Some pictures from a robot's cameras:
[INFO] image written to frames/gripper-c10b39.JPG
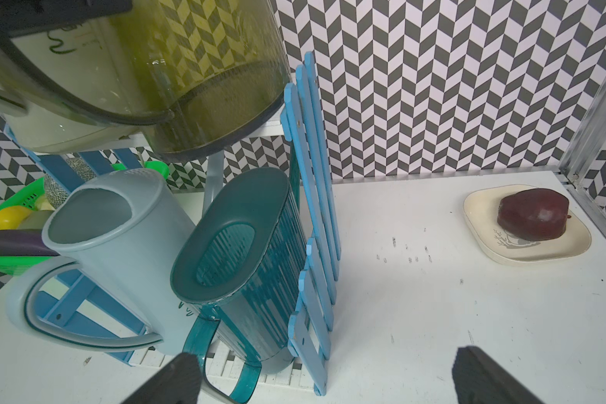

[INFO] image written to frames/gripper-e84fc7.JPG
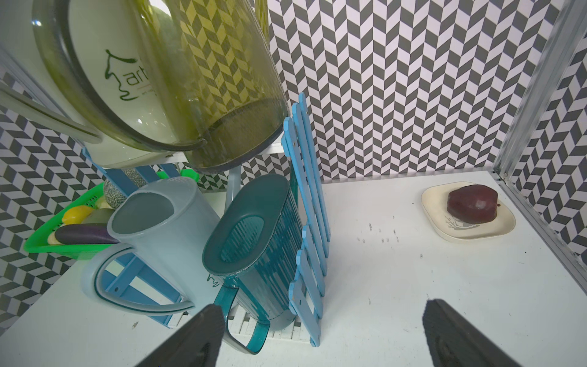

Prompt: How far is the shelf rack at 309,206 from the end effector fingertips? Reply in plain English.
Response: The Euclidean distance from the gripper fingertips to the shelf rack at 309,206 is 20.3cm.

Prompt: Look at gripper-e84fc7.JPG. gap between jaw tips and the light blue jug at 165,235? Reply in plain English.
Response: The gap from the gripper tips to the light blue jug at 165,235 is around 21.9cm.

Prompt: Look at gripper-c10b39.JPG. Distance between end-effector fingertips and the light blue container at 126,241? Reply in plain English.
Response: Measured at the fingertips, my distance to the light blue container at 126,241 is 19.9cm.

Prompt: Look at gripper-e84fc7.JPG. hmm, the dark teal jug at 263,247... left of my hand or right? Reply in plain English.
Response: Relative to the end effector, the dark teal jug at 263,247 falls on the left.

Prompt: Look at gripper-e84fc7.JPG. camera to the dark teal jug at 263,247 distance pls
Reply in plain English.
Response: The distance between the lens and the dark teal jug at 263,247 is 23.5cm.

